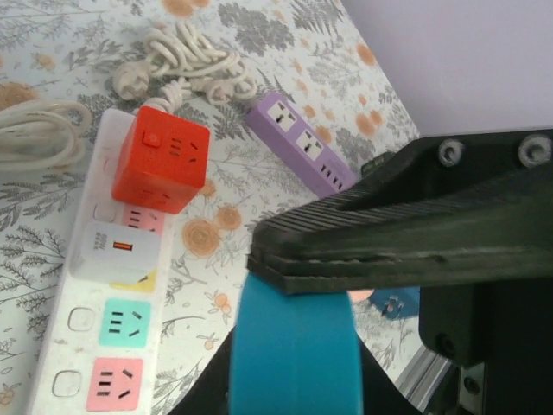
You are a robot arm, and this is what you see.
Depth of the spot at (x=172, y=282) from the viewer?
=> 346 millimetres
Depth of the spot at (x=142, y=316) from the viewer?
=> 293 millimetres
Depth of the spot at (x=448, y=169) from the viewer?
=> 100 millimetres
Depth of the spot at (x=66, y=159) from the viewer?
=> 323 millimetres
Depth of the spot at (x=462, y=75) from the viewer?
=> 666 millimetres
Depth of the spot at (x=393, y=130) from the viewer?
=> 653 millimetres
